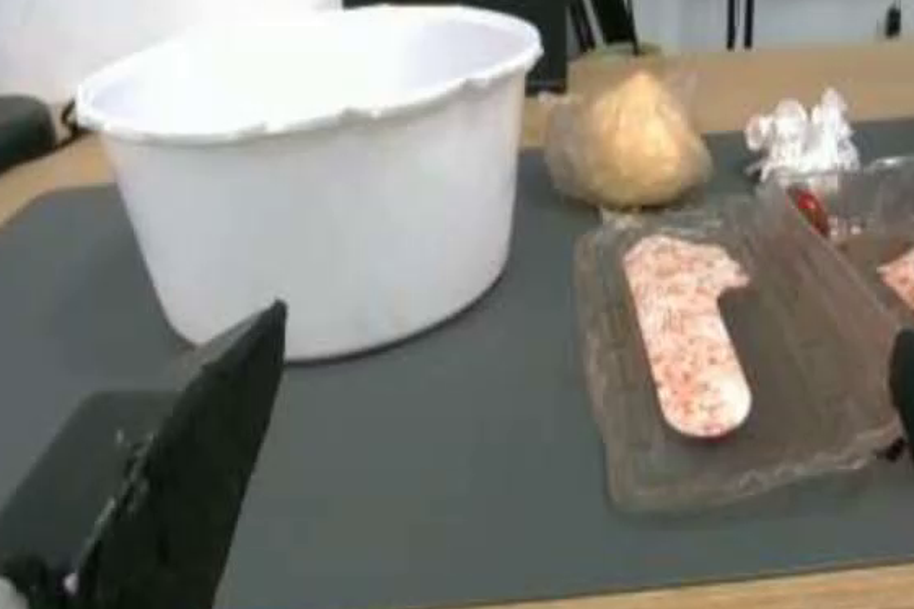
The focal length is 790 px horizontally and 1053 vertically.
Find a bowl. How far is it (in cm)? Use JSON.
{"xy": [311, 173], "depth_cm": 31.9}
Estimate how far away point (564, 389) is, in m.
0.335
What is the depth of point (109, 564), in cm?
7.9
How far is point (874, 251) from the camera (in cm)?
38.5
